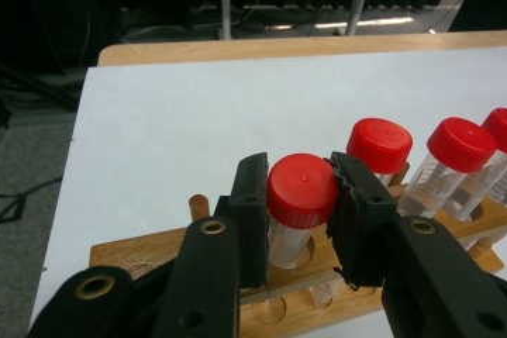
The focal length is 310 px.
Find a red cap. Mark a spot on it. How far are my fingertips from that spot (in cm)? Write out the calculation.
Where the fingertips would meet: pixel (296, 189), depth ≈ 11.4 cm
Red cap: pixel (379, 144), depth ≈ 9.1 cm
Forward = object depth - fingertip depth = 9.1 - 11.4 = -2.3 cm
Right of the fingertips ≈ 2.3 cm
Down from the fingertips ≈ -1.5 cm
Total distance = √(forward² + right² + down²) = √((-2.3)² + 2.3² + (-1.5)²) = 3.6 cm
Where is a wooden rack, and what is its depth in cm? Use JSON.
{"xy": [279, 311], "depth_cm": 17.5}
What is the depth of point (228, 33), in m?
1.640
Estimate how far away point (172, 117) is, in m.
0.305
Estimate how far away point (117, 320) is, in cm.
5.3
